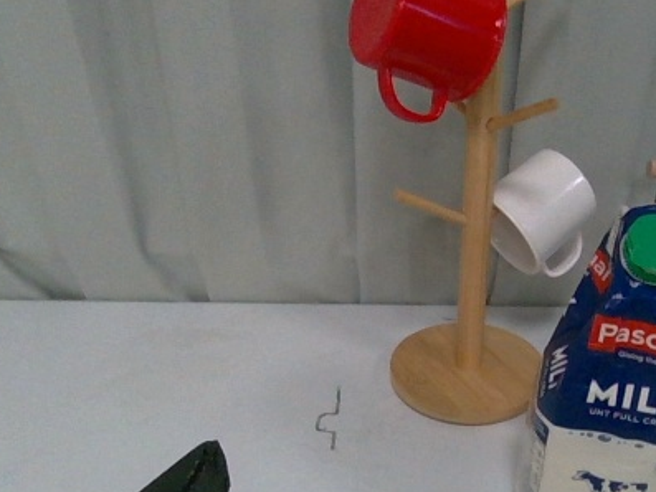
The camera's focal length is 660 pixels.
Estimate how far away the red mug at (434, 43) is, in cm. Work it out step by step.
Actual size: about 8.8 cm
Edge pixels: (351, 15), (493, 64)
Size in the image = sqrt((493 - 351)^2 + (64 - 15)^2) = 150 px
Depth = focal length * actual size / size in the image = 660 * 8.8 / 150 = 38.7 cm
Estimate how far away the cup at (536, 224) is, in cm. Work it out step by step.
Actual size: about 9.0 cm
Edge pixels: (521, 269), (560, 154)
Size in the image = sqrt((560 - 521)^2 + (269 - 154)^2) = 121 px
Depth = focal length * actual size / size in the image = 660 * 9.0 / 121 = 49.1 cm
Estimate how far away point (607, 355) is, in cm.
30.0
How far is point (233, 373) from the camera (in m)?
0.541
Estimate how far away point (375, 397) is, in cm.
52.0
